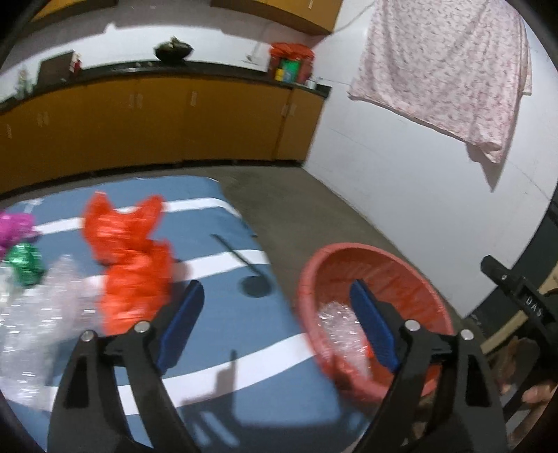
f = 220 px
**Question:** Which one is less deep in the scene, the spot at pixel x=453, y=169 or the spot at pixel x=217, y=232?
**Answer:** the spot at pixel x=217, y=232

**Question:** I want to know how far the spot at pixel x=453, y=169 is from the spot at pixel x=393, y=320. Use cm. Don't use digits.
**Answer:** one hundred thirty-three centimetres

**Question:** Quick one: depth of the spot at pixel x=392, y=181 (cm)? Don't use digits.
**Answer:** one hundred twenty-nine centimetres

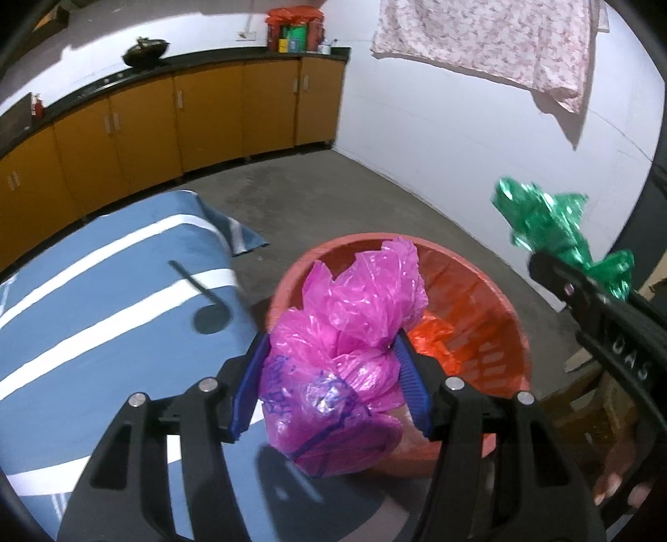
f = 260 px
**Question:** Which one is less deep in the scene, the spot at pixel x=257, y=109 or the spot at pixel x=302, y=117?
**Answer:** the spot at pixel x=257, y=109

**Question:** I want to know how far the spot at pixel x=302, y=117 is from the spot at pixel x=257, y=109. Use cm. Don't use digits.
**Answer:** thirty-four centimetres

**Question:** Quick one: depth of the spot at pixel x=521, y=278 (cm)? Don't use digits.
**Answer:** one hundred six centimetres

